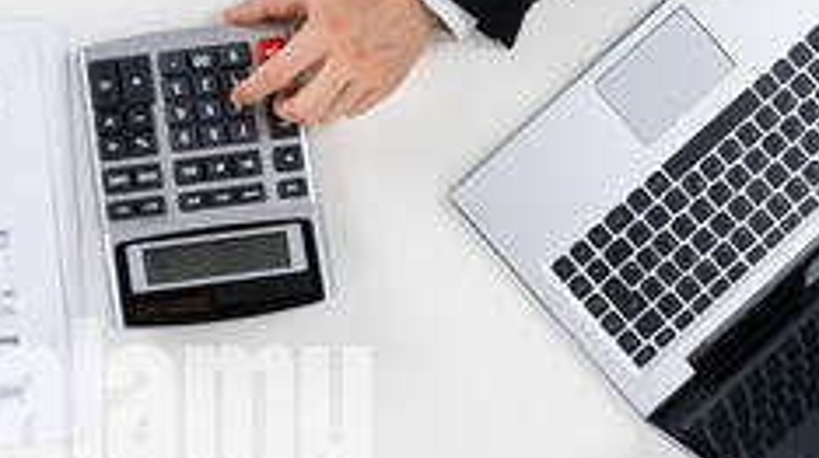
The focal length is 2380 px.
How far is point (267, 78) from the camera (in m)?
1.585
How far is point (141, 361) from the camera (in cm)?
162.4
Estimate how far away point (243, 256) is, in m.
1.596
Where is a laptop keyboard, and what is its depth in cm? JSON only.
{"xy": [733, 197], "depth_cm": 161.6}
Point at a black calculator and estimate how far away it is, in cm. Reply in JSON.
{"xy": [201, 183], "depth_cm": 160.2}
